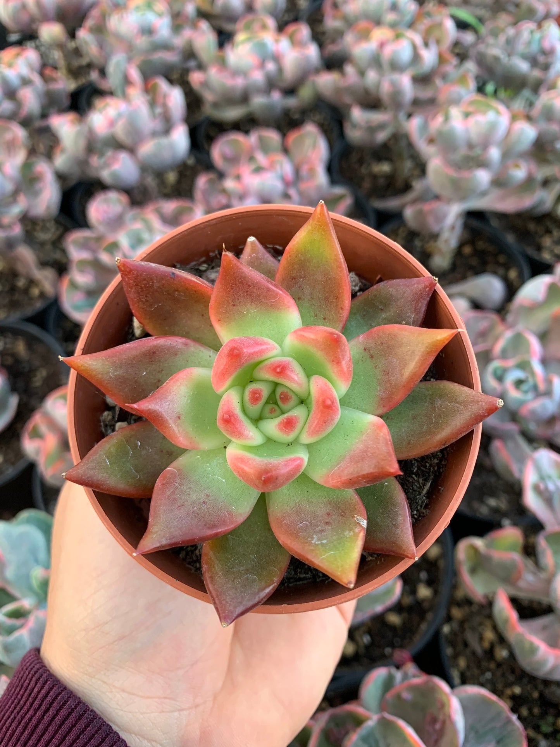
distance from camera to the surface at x=300, y=399	179 mm
the surface at x=300, y=399 ↔ the pointed succulent leaf at x=140, y=366 distance	38 mm
closer to viewer the pot rim at x=471, y=435 vs the surface at x=69, y=562	the pot rim at x=471, y=435
foreground pick, the pointed succulent leaf at x=140, y=366 vs the surface at x=86, y=557	the pointed succulent leaf at x=140, y=366
camera range to the plant center rosette at x=274, y=411	180 mm
the surface at x=372, y=302 camera depth	191 mm
straight-line distance the pot rim at x=471, y=435 to the plant center rosette at x=274, y=411	48 mm
point-to-point distance the surface at x=69, y=562–the surface at x=86, y=557	6 mm
